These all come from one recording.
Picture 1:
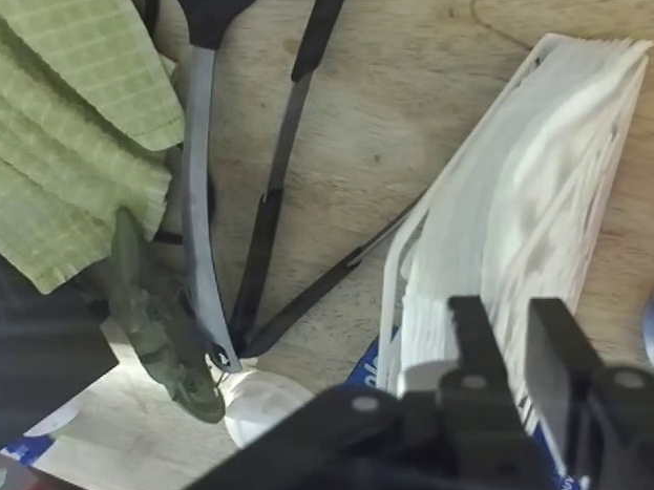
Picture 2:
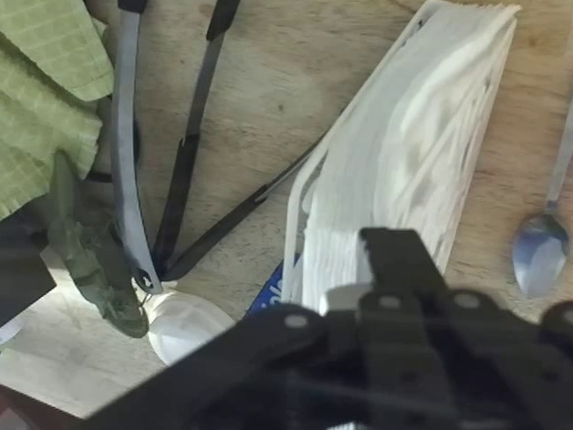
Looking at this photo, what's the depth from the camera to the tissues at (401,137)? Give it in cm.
About 20.8 cm.
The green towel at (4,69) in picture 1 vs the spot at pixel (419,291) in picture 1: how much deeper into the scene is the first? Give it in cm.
About 21.4 cm.
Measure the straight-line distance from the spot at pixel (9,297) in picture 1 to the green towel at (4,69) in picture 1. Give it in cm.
About 16.6 cm.
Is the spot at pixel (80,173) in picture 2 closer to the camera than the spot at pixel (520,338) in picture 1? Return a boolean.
False
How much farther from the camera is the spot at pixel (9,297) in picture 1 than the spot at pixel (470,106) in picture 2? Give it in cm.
24.7 cm.
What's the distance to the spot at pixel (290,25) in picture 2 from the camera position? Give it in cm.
About 34.4 cm.
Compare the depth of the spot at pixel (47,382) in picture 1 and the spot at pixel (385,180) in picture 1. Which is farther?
The spot at pixel (47,382) in picture 1.
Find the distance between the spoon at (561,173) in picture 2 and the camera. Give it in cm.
About 32.3 cm.
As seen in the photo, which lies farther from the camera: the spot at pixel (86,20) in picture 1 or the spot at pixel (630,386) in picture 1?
The spot at pixel (86,20) in picture 1.
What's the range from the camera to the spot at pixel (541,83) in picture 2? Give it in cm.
About 30.6 cm.
